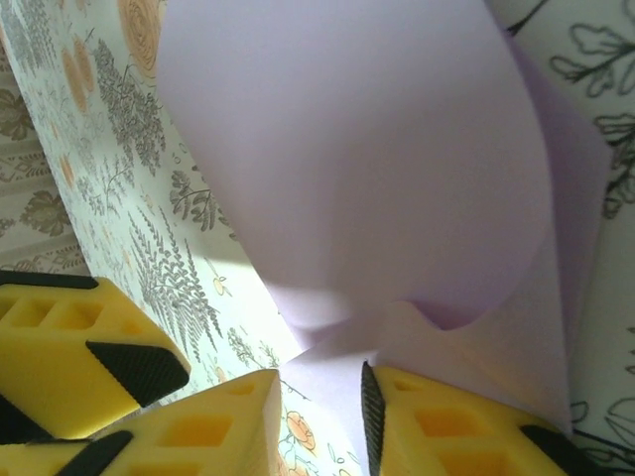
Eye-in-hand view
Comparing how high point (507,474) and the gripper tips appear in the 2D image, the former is lower.
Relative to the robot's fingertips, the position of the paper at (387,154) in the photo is higher.
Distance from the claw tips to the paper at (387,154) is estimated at 2.2 inches.
